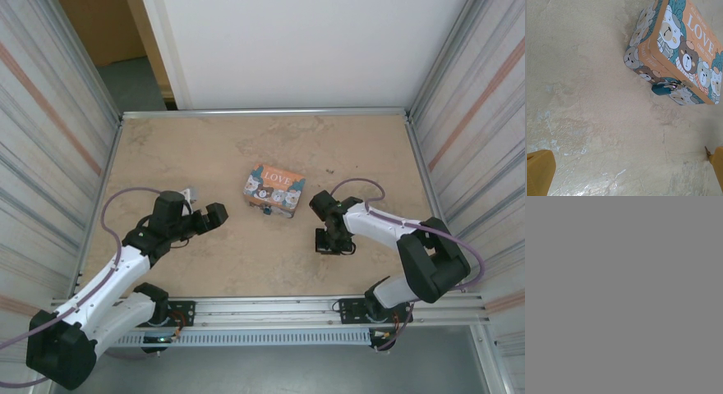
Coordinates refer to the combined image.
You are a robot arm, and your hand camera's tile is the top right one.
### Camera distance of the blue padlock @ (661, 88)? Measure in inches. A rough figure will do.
10 inches

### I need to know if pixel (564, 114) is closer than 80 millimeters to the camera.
No

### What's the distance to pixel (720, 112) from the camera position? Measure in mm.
437 millimeters

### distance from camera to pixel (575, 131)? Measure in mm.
196 millimeters

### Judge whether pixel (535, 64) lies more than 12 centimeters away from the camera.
Yes

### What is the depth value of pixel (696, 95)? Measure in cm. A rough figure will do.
26 centimeters

